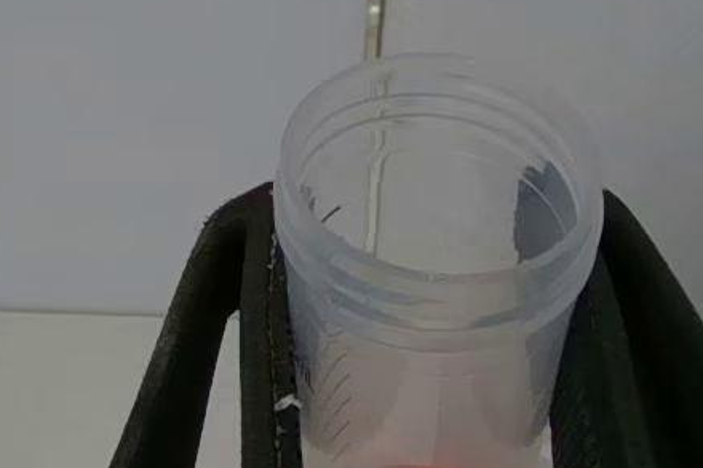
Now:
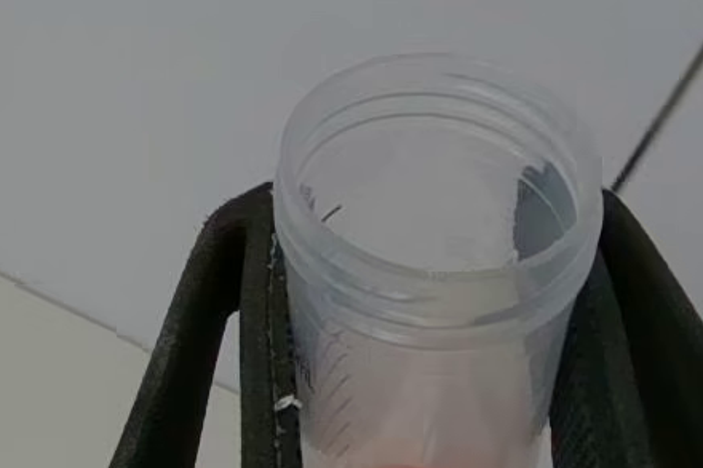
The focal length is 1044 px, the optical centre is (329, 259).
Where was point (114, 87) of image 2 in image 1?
out of view
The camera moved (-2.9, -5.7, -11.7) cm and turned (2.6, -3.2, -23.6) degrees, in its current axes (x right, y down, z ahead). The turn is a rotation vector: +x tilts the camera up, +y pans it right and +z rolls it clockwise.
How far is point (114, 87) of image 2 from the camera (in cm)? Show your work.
Same point in image 1: out of view, so can't triangulate
Depth ≈ 38.7 cm
